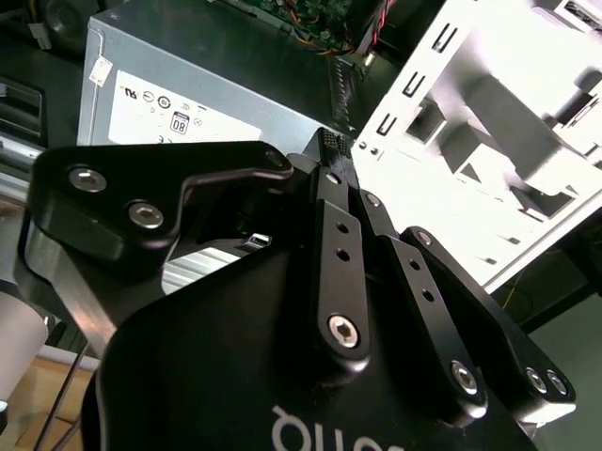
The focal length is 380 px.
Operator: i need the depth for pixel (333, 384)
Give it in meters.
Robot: Roughly 0.067 m.
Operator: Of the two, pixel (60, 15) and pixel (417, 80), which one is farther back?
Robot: Pixel (60, 15).
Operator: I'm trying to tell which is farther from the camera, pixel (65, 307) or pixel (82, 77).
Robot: Pixel (82, 77).
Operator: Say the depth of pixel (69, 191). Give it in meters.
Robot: Roughly 0.070 m.
